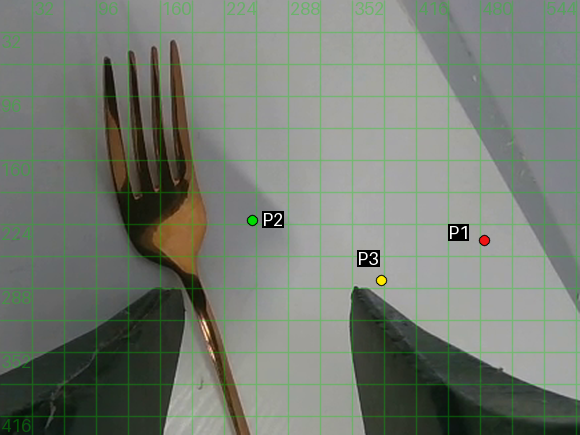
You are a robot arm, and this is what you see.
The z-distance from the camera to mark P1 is 0.25 metres.
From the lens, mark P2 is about 0.16 metres away.
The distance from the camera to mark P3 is 0.21 metres.
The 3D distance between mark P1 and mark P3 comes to 0.07 metres.
